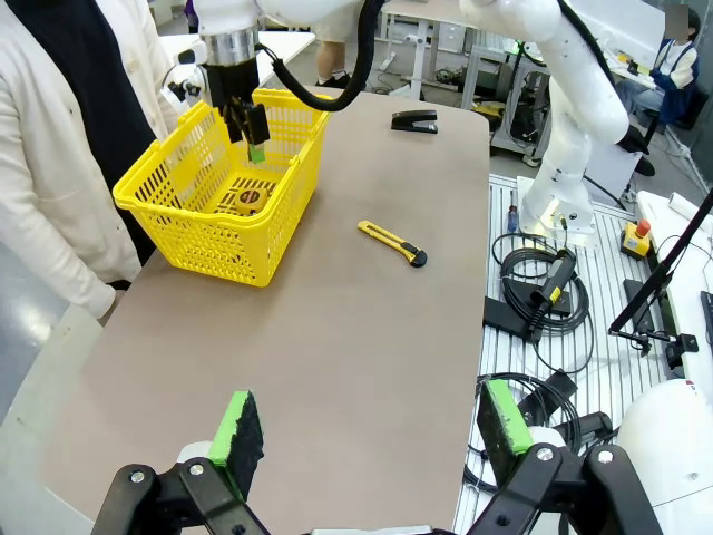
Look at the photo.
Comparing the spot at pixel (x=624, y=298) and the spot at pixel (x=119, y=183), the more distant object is the spot at pixel (x=624, y=298).
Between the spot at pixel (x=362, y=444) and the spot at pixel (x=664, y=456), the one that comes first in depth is the spot at pixel (x=664, y=456).
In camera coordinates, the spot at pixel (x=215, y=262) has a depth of 60.1 centimetres.
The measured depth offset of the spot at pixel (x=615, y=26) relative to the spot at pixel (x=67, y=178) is 118.4 centimetres.
